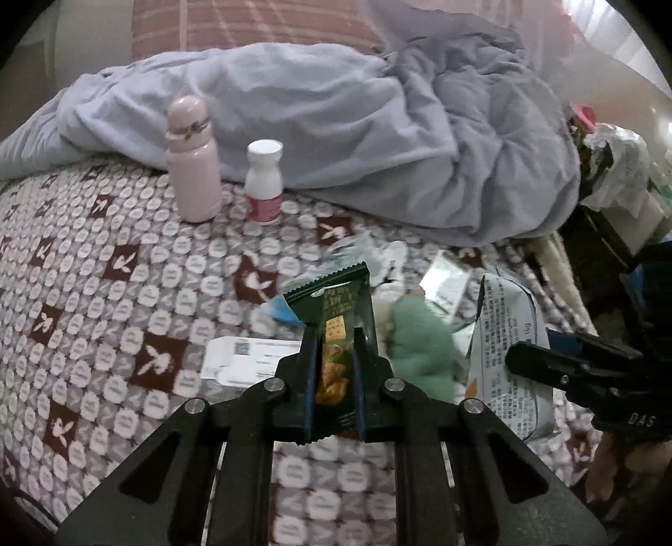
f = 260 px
<question>The green snack wrapper near <336, 332> — depth in inches?</question>
<answer>4.4 in.</answer>
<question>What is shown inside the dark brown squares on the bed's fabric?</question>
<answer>White bird-like shapes</answer>
<question>Guess how far the spot at pixel <375, 444> is from the lens. In inches, please.</question>
<answer>7.2 in.</answer>
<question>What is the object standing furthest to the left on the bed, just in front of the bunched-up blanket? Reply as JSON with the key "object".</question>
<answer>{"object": "pink bottle"}</answer>
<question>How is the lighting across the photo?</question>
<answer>The lighting is soft and rather dim overall, with a brighter area at the top right and dark corners.</answer>
